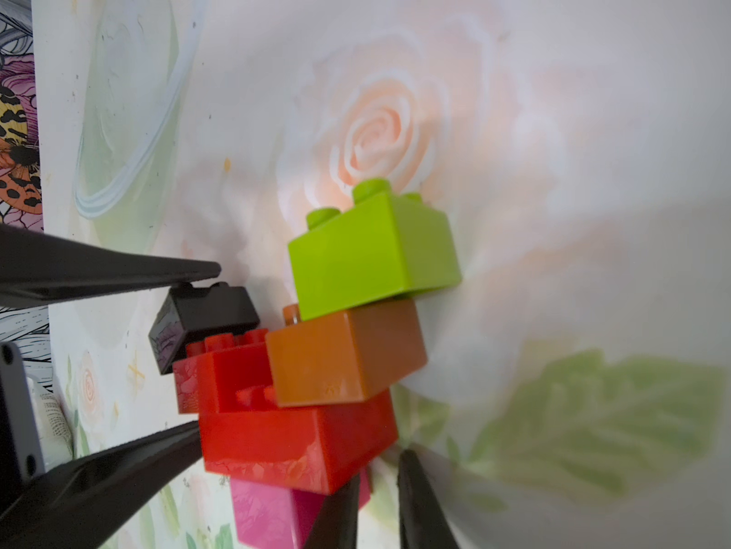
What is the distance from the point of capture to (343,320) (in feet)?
0.252

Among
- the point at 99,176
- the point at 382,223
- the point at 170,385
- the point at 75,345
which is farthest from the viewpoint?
the point at 75,345

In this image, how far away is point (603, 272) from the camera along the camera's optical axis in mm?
67

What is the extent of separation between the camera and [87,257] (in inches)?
4.36

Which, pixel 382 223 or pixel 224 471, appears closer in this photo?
pixel 382 223

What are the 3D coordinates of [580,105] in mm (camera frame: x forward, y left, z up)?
(70, -49, 36)

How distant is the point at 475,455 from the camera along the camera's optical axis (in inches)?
3.35

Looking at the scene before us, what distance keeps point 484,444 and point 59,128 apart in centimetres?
50.9

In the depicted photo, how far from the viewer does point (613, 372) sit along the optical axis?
0.066 meters

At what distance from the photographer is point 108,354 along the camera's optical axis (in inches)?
11.24

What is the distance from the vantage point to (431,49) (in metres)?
0.092

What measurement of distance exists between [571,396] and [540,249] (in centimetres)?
3.4

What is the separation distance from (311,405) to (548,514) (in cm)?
6.6

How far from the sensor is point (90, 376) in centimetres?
32.7

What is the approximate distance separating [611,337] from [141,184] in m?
0.278

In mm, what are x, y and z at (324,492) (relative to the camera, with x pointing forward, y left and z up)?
(80, 11, -54)

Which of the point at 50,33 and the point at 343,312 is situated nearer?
the point at 343,312

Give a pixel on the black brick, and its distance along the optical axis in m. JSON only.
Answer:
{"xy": [202, 319], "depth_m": 0.133}
